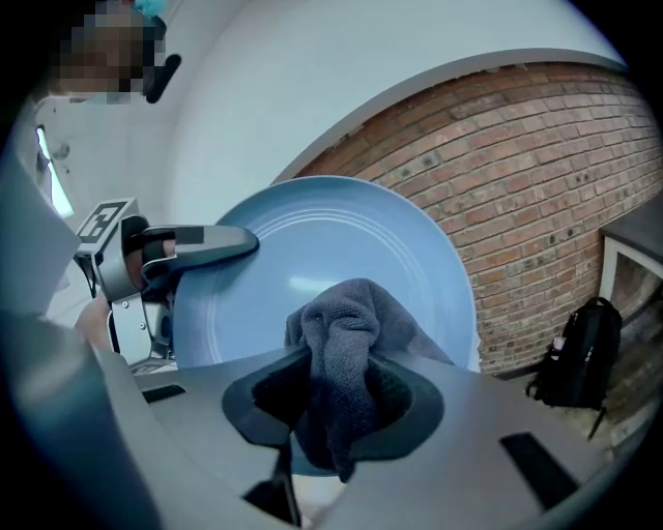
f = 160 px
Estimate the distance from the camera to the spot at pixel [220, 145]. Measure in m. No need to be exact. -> 0.69 m
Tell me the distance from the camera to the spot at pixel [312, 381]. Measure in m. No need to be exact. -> 0.09 m
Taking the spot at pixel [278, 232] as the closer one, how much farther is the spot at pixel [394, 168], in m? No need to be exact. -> 0.35 m
